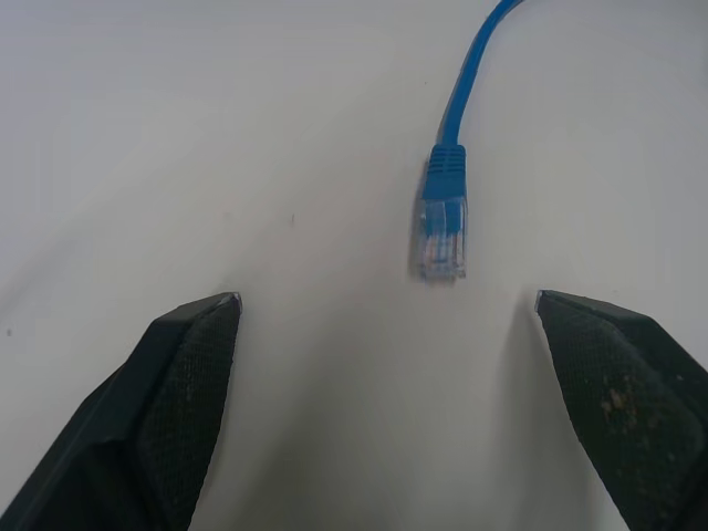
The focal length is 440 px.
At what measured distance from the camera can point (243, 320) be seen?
0.103 m

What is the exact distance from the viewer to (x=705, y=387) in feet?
0.198

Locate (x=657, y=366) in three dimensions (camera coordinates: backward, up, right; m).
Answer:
(-0.063, -0.015, 0.045)

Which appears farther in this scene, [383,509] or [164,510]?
[383,509]

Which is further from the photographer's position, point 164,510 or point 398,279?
point 398,279

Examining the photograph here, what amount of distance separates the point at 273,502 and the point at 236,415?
0.75 inches

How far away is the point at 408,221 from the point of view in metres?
0.116

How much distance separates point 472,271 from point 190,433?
74 mm

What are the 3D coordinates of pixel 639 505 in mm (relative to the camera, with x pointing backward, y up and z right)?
(-65, -36, 43)

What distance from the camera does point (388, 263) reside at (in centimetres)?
11.1

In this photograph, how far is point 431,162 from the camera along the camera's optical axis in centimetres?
11.7

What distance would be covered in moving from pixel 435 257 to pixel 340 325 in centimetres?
2.9

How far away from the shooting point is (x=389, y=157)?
0.409ft

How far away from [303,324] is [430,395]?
3.3cm

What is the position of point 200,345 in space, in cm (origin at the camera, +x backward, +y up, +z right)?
(-7.8, -1.4, -2.7)

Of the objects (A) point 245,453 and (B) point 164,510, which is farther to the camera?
(A) point 245,453

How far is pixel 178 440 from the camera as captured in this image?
0.068 meters

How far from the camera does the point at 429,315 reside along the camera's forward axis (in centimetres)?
10.6

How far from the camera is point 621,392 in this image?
0.228ft

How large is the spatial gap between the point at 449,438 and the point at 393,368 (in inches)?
0.75

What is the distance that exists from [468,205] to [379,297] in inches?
1.45
